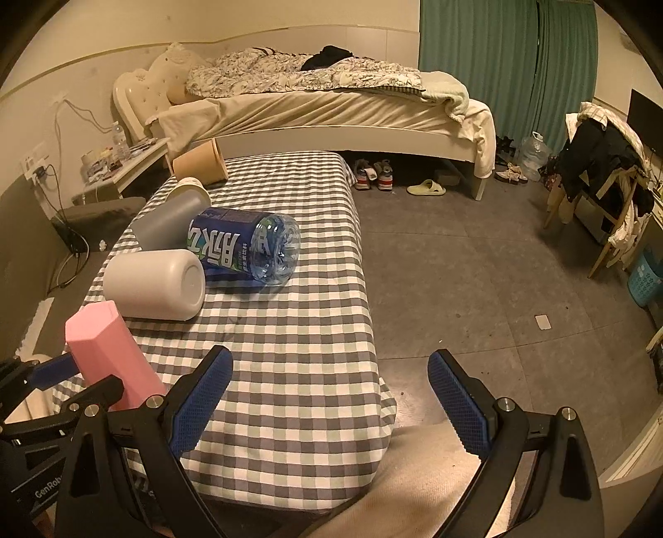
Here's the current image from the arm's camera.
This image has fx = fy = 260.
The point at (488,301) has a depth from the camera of 0.87 meters.
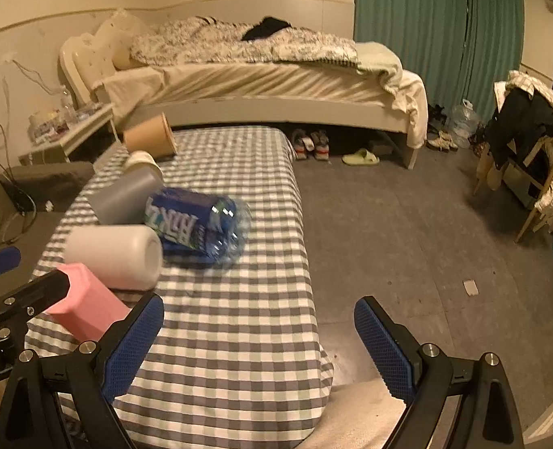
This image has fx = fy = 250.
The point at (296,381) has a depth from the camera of 0.19 meters.
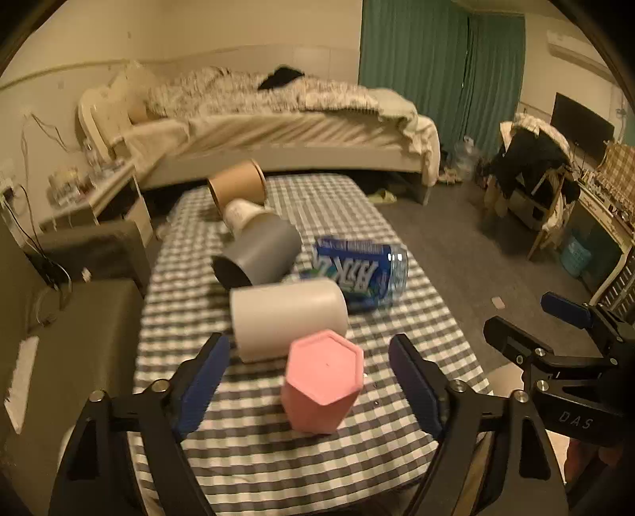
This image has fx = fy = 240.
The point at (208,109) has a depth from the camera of 1.06 meters.
